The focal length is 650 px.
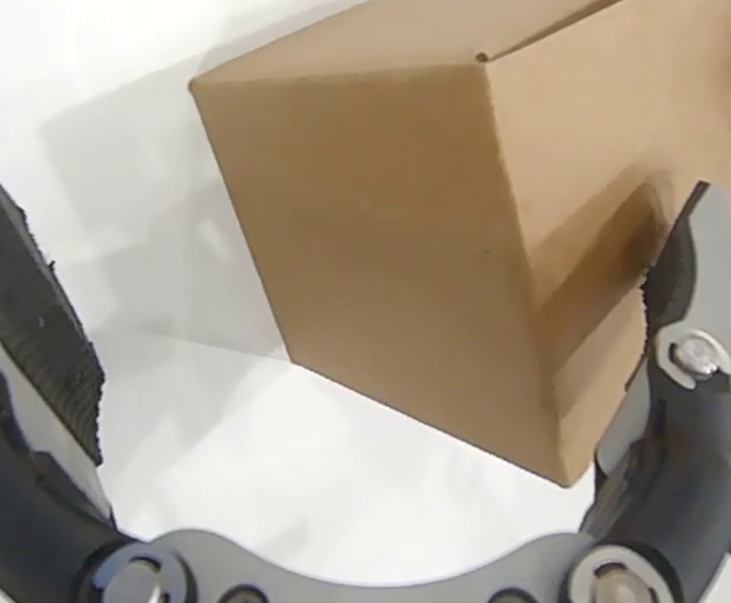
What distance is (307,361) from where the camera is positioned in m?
0.17

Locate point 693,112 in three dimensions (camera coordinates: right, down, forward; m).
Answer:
(0.067, -0.038, 0.126)

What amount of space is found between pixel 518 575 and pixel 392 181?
6.3 cm

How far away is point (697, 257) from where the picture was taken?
10.3 centimetres

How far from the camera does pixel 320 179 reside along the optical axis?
0.403 feet

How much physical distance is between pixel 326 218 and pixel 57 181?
53 millimetres

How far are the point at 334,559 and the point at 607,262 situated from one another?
0.430 ft

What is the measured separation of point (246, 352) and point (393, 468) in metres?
0.07

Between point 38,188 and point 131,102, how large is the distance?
25mm

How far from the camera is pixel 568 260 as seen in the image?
106 mm

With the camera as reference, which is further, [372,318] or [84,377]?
[372,318]

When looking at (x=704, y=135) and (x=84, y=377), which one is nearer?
(x=84, y=377)

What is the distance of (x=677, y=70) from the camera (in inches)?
4.63

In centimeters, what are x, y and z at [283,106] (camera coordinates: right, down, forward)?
(-1.6, -3.7, 11.9)

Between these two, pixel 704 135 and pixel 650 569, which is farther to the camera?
pixel 704 135

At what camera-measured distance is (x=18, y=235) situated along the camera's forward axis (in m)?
0.10

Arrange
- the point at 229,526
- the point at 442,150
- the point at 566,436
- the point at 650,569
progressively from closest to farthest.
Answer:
1. the point at 650,569
2. the point at 442,150
3. the point at 566,436
4. the point at 229,526

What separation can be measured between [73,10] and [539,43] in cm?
8.9

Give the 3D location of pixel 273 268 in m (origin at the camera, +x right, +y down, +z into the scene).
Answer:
(-0.022, -0.008, 0.154)

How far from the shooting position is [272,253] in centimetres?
15.1

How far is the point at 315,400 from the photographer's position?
187mm

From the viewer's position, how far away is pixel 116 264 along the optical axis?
13.7 cm

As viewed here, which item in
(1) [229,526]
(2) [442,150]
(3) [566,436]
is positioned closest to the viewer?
(2) [442,150]
